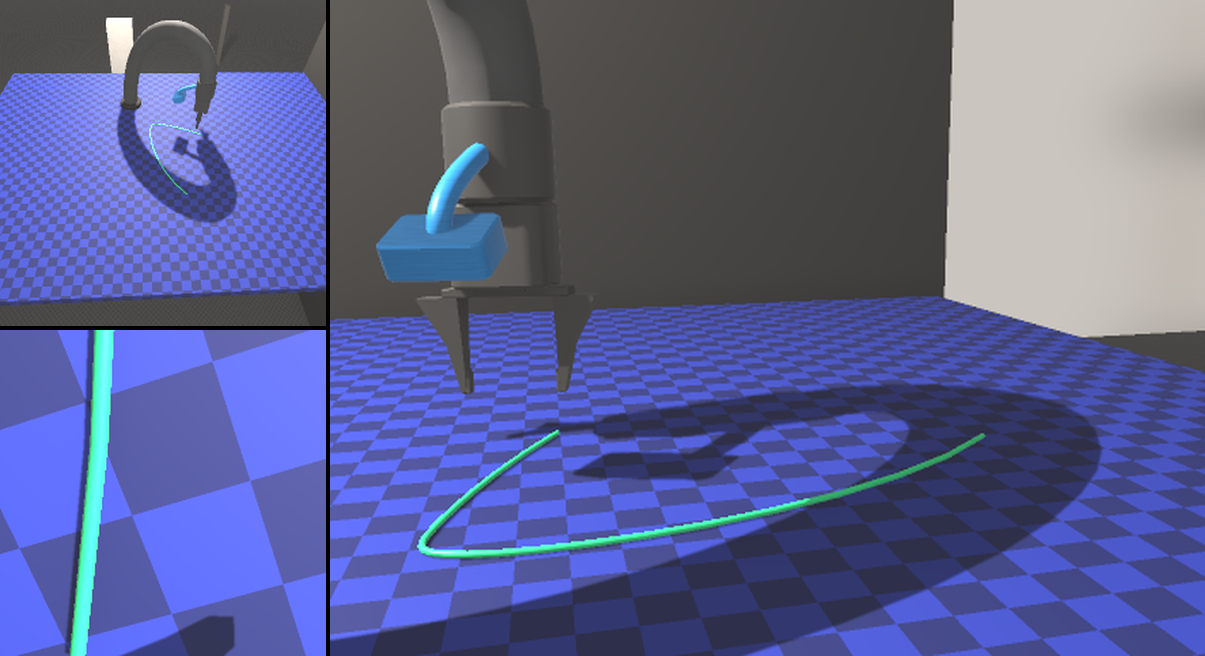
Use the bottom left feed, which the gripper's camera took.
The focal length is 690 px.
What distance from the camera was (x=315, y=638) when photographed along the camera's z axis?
152mm

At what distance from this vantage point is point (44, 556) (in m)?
0.147

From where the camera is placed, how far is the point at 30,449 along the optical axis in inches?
5.41

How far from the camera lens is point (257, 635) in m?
0.153

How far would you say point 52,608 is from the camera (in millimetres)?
152

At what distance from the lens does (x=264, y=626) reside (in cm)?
15.2

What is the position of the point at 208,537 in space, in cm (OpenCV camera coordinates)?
(1.0, 0.9, 14.3)

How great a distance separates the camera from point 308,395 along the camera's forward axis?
5.12 inches

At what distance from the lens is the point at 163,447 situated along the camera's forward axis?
5.34 inches

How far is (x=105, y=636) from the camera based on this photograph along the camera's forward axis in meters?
0.155
